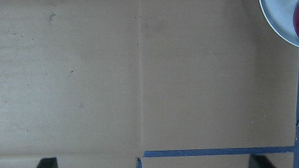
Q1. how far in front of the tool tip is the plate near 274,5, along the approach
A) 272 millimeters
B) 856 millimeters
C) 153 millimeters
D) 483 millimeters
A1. A

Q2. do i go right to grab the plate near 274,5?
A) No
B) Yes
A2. B

